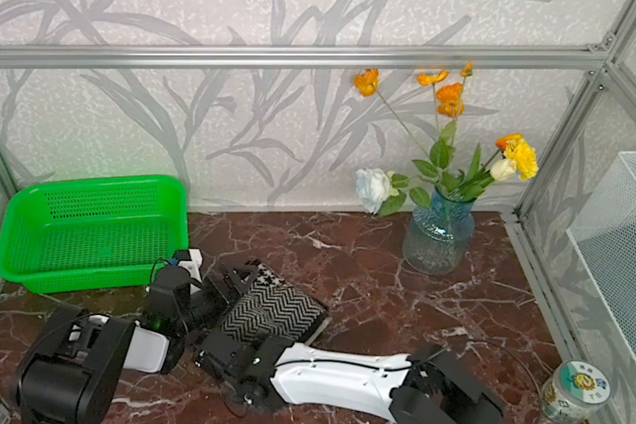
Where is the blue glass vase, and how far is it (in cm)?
(437, 235), 103.2 cm
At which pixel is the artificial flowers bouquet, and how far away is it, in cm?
(456, 169), 98.4 cm
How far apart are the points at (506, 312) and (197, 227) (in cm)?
67.7
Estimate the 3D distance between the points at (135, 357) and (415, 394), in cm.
35.2
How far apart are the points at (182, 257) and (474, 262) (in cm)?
63.2
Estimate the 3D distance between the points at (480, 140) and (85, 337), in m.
0.925
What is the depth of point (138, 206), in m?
1.198
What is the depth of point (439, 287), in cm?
109.9
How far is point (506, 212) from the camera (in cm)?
126.4
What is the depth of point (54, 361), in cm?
57.7
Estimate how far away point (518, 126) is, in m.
1.113
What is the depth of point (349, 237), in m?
1.188
